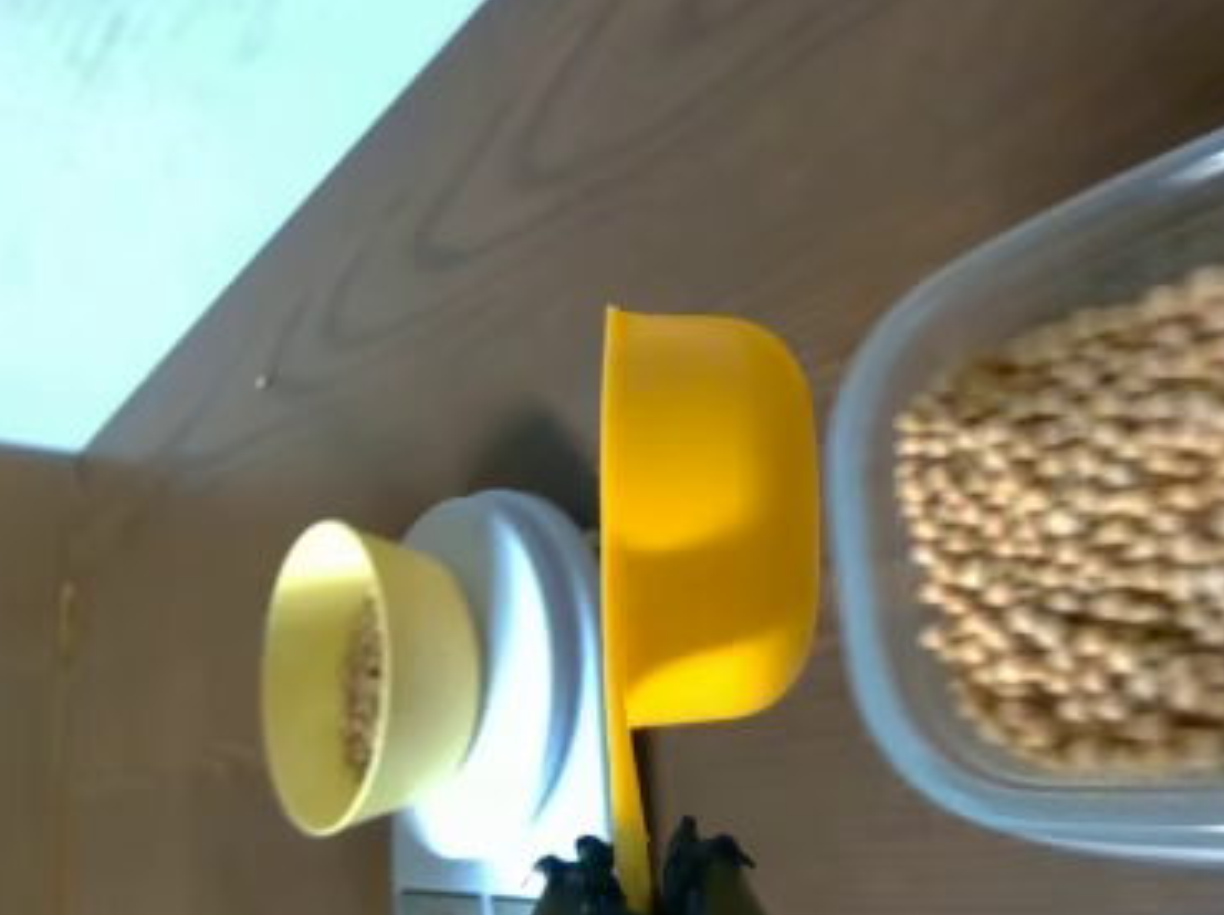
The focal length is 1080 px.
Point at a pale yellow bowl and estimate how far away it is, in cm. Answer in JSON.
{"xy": [416, 591], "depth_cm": 39.1}
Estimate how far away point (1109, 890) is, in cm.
25.7
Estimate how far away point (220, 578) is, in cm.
74.3
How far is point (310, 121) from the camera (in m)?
0.61
